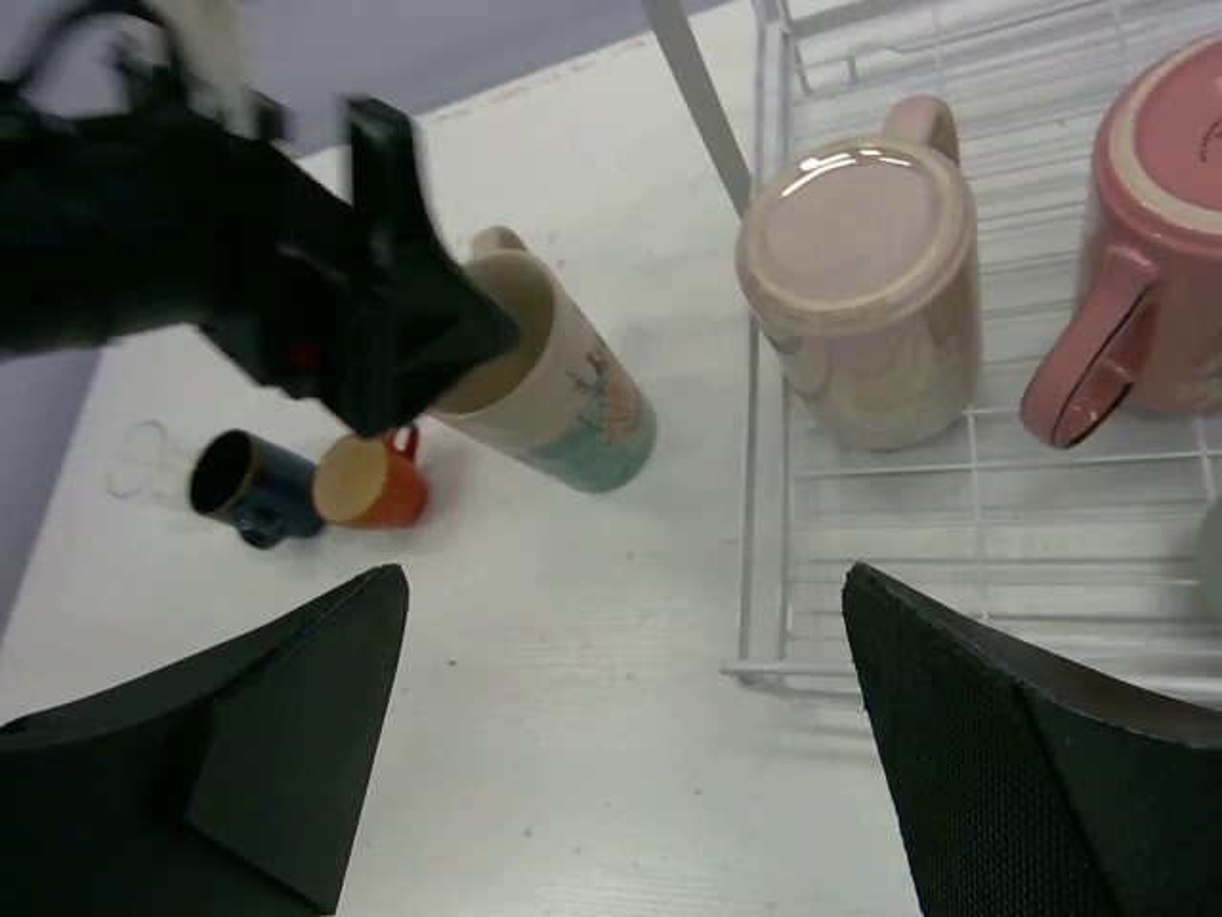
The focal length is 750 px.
What width must the gripper clear to close on the small dark blue mug at pixel 249,482? Use millimeters. Roughly is fine. Don't use digits. Sixty-three millimetres.
What depth would a depth sensor at the camera report for the pale pink cup at pixel 1138,342? Use millimeters. Roughly is fine. Don't use digits. Two hundred sixty-four millimetres.
Can you estimate how far the small dark blue mug at pixel 249,482 is from the pale pink cup at pixel 1138,342? Use millimeters. Roughly is fine. Don't use digits. Four hundred eighty-nine millimetres.
The small dark blue mug at pixel 249,482 length? Use millimeters. Roughly is fine. Don't use digits. Ninety-five millimetres.
